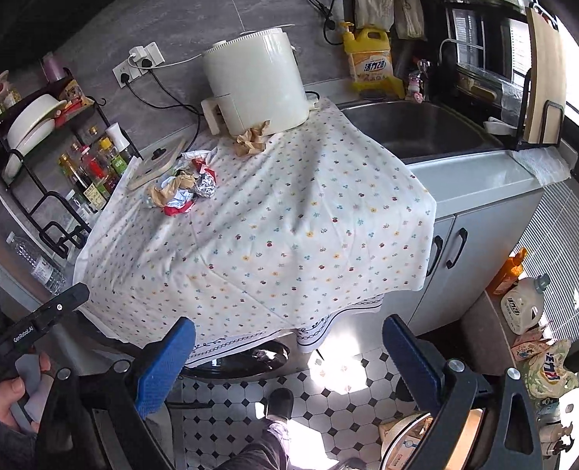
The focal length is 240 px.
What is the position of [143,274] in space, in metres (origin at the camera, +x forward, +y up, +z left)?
(0.328, -0.061, 0.237)

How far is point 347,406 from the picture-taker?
829 mm

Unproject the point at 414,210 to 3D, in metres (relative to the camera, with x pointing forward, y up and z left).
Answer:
(0.285, 0.035, -0.166)

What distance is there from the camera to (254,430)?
0.830m

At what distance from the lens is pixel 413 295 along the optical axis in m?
0.522

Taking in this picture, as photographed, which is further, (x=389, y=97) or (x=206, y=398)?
(x=206, y=398)

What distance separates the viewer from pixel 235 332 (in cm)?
42.0

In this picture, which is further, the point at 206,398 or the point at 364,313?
the point at 206,398

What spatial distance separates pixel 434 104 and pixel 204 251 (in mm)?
680

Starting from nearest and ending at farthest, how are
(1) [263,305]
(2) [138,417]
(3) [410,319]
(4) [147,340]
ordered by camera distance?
(2) [138,417], (1) [263,305], (4) [147,340], (3) [410,319]

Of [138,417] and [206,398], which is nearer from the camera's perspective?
[138,417]

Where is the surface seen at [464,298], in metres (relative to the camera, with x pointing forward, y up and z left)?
(0.644, -0.213, -0.617)

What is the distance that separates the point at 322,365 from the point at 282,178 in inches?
37.11

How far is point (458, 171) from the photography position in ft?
1.021

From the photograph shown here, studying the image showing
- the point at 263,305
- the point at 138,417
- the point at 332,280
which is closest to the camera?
the point at 138,417

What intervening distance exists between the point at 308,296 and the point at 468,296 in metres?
0.675

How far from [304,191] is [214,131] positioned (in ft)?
1.341

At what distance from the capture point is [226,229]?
1.092ft

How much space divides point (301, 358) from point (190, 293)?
0.635 meters

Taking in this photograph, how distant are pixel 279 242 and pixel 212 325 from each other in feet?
0.745

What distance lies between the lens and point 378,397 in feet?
2.687

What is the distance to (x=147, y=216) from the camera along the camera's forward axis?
45.7 cm

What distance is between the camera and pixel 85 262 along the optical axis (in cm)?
40.5
